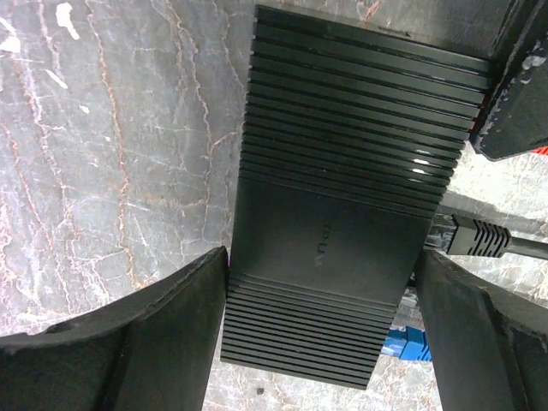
Relative to the end effector, the blue plug at (403, 342) falls on the right.
The blue plug at (403, 342) appears at a camera distance of sixteen centimetres.
